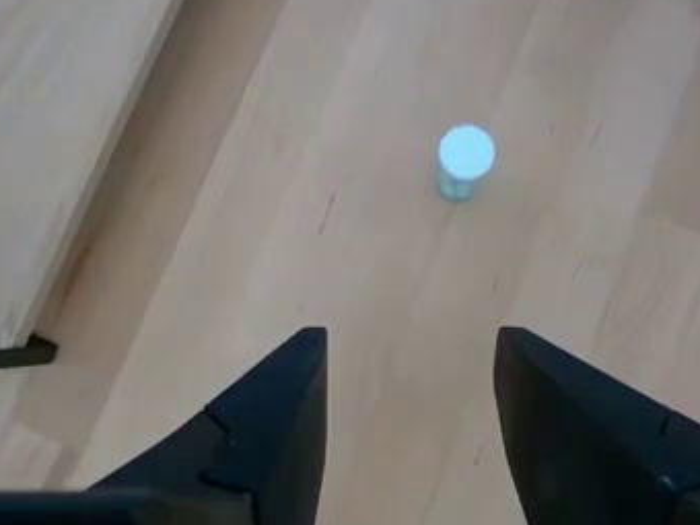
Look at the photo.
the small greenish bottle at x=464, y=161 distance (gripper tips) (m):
0.225
